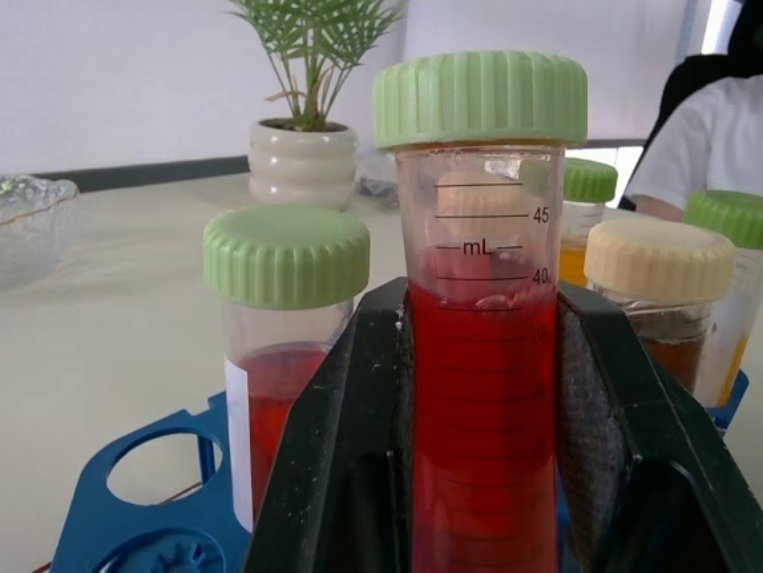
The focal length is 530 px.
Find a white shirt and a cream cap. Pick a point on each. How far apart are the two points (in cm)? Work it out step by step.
White shirt: at (754, 134), depth ≈ 82.1 cm
Cream cap: at (662, 261), depth ≈ 12.7 cm
Gap across the image ≈ 49.9 cm
Depth gap = 82.1 - 12.7 = 69.4 cm
Straight-line distance = sqrt(gap across the image^2 + depth gap^2) = sqrt(49.9^2 + 69.4^2) = 85.5 cm
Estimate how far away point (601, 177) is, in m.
0.209
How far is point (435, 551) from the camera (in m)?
0.089
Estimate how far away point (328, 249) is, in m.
0.106
